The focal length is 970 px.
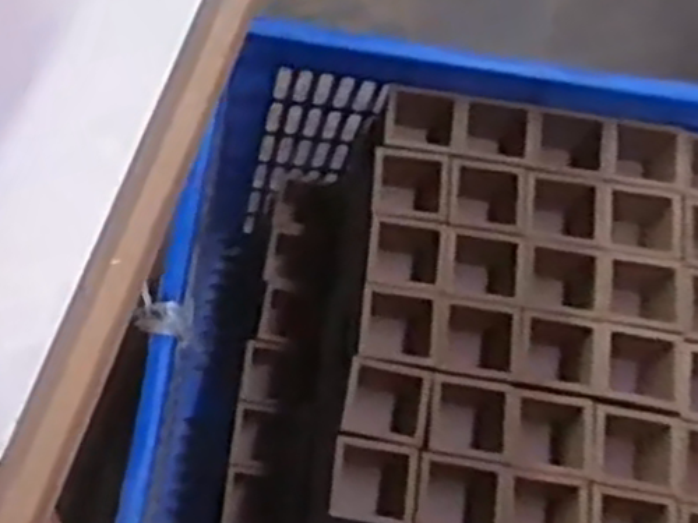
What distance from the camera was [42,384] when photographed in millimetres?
388

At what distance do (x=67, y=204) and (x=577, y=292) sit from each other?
54.5 centimetres

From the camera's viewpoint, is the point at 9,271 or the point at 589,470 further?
the point at 589,470

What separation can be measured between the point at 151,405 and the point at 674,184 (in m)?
0.473

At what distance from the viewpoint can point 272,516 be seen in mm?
908

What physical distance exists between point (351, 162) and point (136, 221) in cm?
59.1

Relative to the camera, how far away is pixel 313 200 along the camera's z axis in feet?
3.403

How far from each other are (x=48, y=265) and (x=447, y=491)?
18.40 inches

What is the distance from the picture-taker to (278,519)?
908 millimetres

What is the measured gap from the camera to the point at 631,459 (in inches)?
33.04

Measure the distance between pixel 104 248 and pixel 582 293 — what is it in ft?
1.742

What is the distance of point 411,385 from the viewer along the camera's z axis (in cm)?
80.8

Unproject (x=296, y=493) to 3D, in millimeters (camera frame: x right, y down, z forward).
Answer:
(-52, 217, 914)

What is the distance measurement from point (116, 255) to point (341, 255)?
632 mm

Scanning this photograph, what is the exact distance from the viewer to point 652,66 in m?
1.461

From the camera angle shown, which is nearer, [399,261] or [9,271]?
[9,271]

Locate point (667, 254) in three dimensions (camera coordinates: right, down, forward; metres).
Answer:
(0.241, -0.003, 0.858)

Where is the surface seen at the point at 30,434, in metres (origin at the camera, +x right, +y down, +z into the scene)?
(-0.131, 0.072, 0.381)

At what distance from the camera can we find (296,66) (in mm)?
857

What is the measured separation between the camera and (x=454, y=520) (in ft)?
2.569
